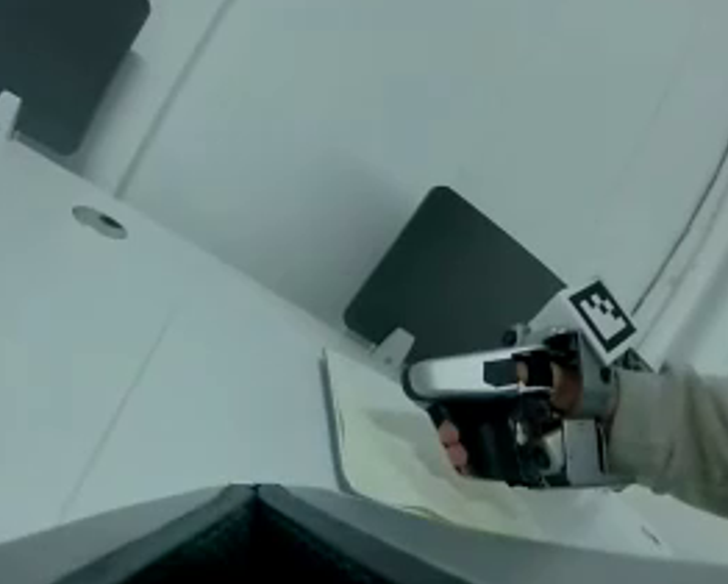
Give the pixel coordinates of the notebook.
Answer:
[382,438]

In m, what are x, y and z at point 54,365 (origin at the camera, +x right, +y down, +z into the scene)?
(-0.187, 0.047, 0.208)

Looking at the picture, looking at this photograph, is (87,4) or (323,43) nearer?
(87,4)

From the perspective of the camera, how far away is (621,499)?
0.914m

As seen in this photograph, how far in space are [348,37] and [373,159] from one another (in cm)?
19.2

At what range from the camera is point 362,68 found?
1.980 feet

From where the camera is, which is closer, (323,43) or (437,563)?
(437,563)

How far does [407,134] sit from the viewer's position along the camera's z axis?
2.151ft

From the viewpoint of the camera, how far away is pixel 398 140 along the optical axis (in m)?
0.655

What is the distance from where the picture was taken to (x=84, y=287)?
292mm

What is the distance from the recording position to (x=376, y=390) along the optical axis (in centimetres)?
51.1

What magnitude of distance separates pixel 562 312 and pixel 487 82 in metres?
0.489

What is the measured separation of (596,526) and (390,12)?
2.866 feet

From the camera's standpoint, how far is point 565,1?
25.57 inches

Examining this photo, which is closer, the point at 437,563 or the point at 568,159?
the point at 437,563

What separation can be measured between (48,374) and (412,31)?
665 mm

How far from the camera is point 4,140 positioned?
0.403m

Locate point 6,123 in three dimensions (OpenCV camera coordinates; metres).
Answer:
(-0.458, -0.230, 0.399)
